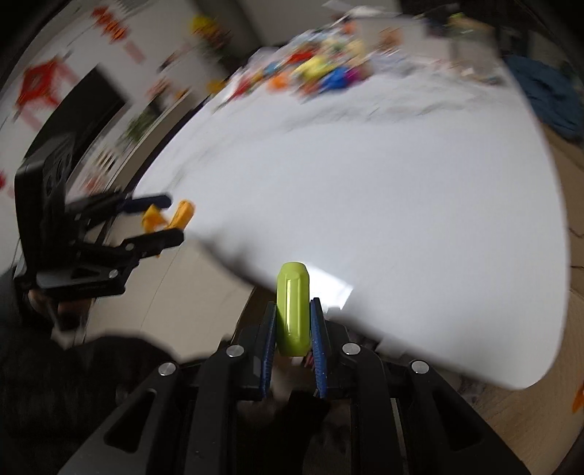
Would pixel <133, 305> be farther from the viewpoint than pixel <422, 84>? Reply YES or NO. YES
Please tell me the depth of pixel <343, 373> as seen from the camera. The distance between the lens and pixel <343, 373> is 6.7 centimeters.
the camera and pixel <384, 266> less than 40 centimeters apart? Reply YES or NO. YES
Is pixel <385, 259> nearer the camera than pixel <219, 123>, or is it the reverse? Measured from the camera, the closer of pixel <385, 259> and pixel <219, 123> is pixel <385, 259>.
what is distance of pixel <451, 234> to the camera The distance from the camera to pixel <451, 234> is 16.9 centimeters.
Could you tell me how far apart pixel <385, 259> and pixel <422, 84> really are? The Euclidean distance from pixel <385, 259> to pixel <422, 84> measures 35.4 centimeters.
